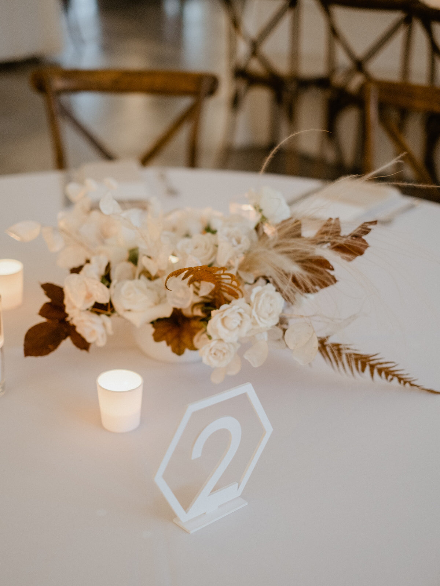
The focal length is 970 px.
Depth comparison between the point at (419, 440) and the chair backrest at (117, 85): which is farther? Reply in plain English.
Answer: The chair backrest at (117, 85) lies farther out.
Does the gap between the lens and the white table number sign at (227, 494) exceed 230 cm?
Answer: no
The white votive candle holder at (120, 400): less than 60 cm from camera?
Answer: no
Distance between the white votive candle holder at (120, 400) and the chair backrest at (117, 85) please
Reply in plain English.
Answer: Best guess: 120.5 cm.
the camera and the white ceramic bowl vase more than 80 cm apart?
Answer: yes
